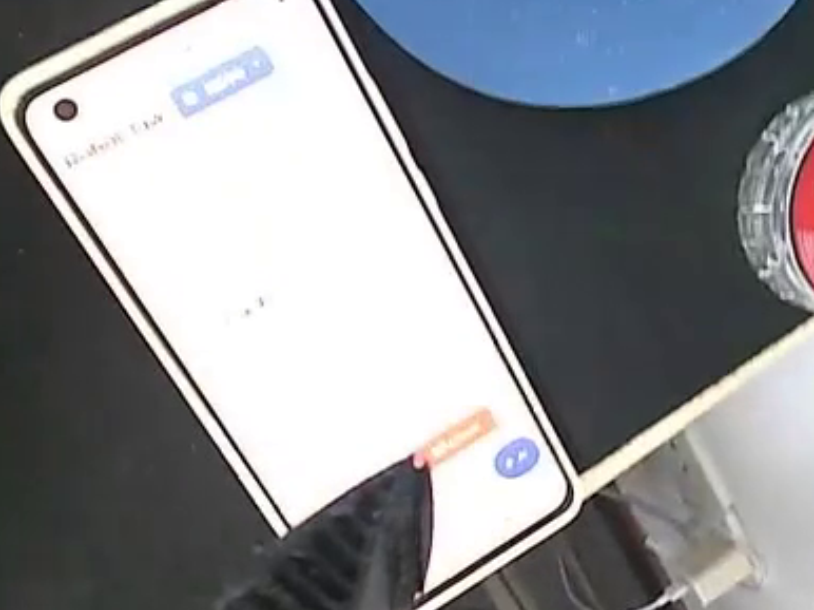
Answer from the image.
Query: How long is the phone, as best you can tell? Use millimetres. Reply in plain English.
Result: The span of the phone along its longest direction is 161 mm.
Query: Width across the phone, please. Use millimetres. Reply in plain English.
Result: The width of the phone is 78 mm.
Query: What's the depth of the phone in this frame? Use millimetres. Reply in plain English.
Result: The z-distance from the camera to the phone is 232 mm.
